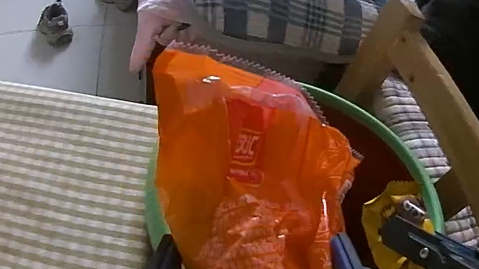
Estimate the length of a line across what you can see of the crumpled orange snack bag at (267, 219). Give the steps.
Real size ≈ 6.0 cm
Opposite edges: (166, 221), (343, 218)
Apparent size = √((343 − 166)² + (221 − 218)²) = 177 px
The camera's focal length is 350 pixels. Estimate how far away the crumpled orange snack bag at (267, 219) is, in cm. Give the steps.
Distance = focal length × real size / apparent size = 350 × 6.0 / 177 = 11.9 cm
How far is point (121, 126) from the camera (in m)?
0.286
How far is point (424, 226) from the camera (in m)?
0.189
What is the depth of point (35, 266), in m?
0.204
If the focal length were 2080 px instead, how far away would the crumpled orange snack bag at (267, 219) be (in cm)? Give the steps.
Distance = focal length × real size / apparent size = 2080 × 6.0 / 177 = 70.5 cm
